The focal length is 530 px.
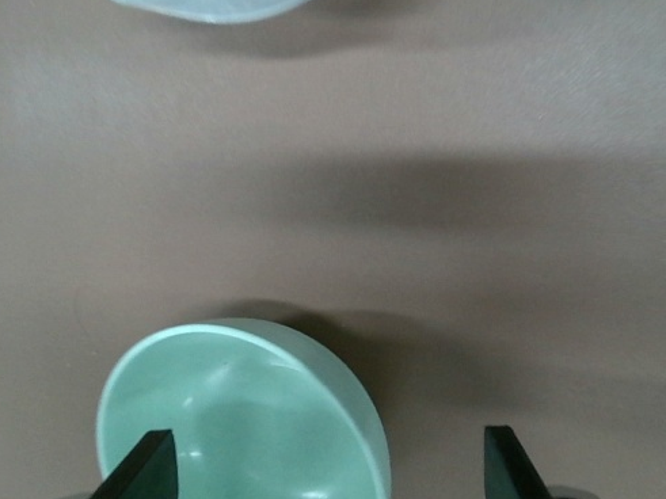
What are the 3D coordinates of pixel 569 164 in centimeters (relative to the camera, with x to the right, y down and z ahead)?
(9.0, -3.2, 19.5)

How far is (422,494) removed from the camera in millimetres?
248

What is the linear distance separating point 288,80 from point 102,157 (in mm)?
113

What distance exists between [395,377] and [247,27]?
171 mm

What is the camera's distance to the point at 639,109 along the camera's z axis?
182 millimetres

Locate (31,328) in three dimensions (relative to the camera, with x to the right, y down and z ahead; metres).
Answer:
(-0.180, 0.047, 0.324)

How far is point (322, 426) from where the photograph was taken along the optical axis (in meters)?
0.251

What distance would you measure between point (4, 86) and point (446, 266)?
25.5 centimetres

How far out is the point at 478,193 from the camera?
0.688 feet

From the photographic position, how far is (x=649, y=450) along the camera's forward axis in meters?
0.205

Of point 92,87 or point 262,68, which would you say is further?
point 92,87

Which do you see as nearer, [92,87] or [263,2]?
[263,2]

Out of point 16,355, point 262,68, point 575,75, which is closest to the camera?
point 575,75

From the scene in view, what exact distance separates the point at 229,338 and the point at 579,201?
164 millimetres

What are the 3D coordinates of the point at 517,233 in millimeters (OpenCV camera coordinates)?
(74, -6, 207)

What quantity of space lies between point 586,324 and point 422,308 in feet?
0.220

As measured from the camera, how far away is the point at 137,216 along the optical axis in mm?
277

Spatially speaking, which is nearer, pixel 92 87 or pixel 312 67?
pixel 312 67

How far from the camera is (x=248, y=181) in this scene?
248 millimetres

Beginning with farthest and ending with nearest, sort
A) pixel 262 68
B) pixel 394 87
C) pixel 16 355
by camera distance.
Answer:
pixel 16 355, pixel 262 68, pixel 394 87

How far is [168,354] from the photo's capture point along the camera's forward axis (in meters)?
0.239

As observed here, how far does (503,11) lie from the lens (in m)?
0.192

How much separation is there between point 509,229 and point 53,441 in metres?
0.307
